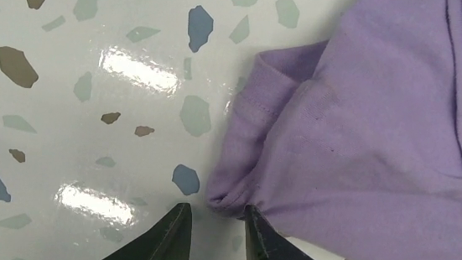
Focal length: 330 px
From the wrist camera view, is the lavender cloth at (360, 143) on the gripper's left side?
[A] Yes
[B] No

B

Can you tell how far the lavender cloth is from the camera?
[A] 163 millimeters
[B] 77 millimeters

A

